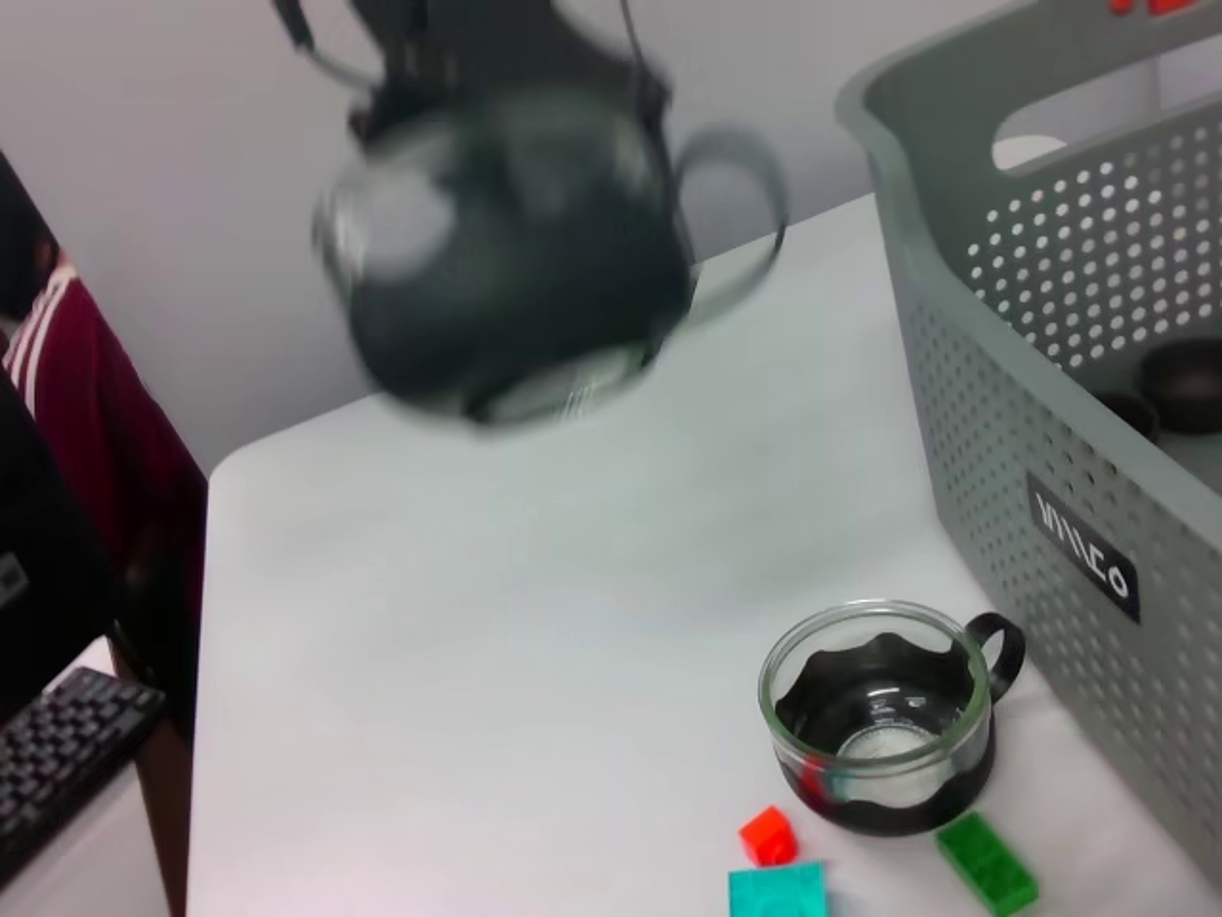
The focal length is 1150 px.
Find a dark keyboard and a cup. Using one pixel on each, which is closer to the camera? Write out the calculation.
Dark keyboard: pixel (65, 746), depth ~ 83.5 cm
Cup: pixel (881, 692), depth ~ 42.3 cm
Comparison: 42.3 < 83.5
Closer to the camera: cup
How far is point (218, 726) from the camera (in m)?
0.536
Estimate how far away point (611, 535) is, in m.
0.562
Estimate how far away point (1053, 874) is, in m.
0.363
